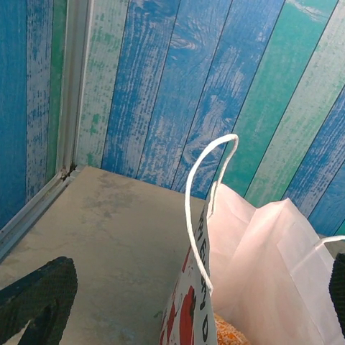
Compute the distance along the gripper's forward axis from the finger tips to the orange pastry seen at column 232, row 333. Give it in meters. I'd say 0.135 m.
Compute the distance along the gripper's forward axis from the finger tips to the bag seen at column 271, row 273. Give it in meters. I'd say 0.169 m.
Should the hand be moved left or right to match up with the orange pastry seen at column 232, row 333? Right, no doubt.
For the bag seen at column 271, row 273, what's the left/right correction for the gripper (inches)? 3.2 in right.
